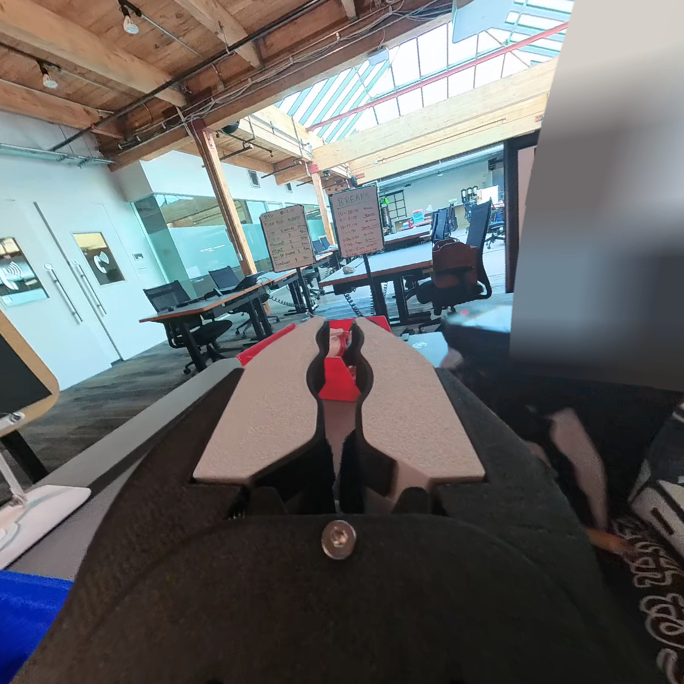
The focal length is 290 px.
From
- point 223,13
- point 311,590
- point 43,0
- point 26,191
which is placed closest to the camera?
point 311,590

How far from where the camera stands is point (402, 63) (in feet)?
15.147

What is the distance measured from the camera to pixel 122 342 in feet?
15.178

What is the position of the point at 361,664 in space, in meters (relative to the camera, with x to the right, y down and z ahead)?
(0.002, 0.042, 0.037)

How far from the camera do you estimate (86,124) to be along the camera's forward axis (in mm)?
3954

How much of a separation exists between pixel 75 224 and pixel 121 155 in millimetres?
1411

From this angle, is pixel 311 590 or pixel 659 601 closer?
pixel 311 590

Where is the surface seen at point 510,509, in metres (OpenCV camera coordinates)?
(0.033, 0.033, 0.057)

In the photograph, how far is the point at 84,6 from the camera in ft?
8.635

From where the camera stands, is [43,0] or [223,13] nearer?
[43,0]

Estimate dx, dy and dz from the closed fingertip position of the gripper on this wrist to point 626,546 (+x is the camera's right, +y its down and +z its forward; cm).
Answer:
(23.3, 17.7, 9.1)

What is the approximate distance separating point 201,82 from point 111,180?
7.516 feet

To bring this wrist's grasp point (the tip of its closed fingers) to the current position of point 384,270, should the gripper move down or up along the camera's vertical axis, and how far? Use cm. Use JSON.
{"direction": "up", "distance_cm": 44.5}

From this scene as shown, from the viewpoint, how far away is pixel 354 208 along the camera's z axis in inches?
58.48

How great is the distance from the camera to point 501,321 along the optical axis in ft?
0.579

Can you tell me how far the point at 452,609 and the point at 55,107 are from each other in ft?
19.485

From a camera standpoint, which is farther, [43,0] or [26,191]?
[26,191]

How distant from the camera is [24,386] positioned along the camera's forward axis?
44.5 centimetres

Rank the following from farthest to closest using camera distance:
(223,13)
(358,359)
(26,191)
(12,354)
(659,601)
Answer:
1. (26,191)
2. (223,13)
3. (12,354)
4. (659,601)
5. (358,359)

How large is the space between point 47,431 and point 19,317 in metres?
1.884

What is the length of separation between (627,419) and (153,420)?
0.831m

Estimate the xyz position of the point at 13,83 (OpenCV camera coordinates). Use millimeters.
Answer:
(-3726, -2930, 3253)

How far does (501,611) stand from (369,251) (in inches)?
63.82

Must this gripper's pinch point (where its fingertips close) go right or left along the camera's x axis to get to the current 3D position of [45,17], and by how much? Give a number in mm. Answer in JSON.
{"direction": "left", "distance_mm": 2627}

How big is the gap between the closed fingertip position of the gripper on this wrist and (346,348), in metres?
0.433

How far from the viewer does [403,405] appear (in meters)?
0.081

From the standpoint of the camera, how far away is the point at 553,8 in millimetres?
3835
